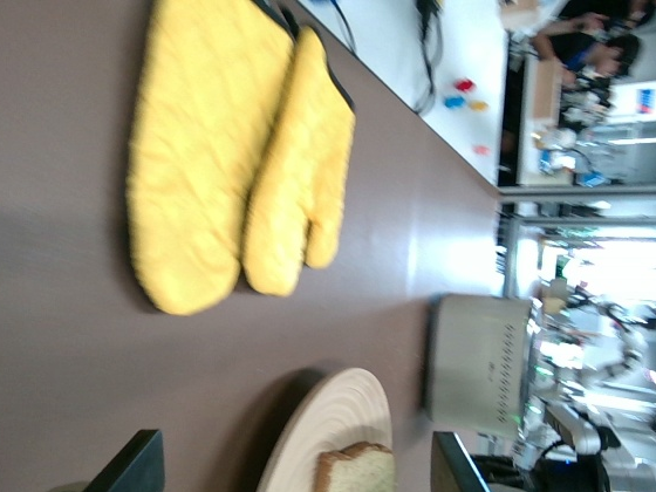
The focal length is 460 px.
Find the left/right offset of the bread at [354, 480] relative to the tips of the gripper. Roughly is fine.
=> 4 centimeters to the right
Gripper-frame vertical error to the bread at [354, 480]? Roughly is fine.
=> 18 centimeters down
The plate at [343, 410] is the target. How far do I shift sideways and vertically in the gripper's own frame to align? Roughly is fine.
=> 3 centimeters to the right; 10 centimeters down
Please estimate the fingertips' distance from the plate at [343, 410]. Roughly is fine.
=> Around 33 centimeters
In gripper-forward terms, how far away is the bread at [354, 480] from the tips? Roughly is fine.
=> Around 32 centimeters
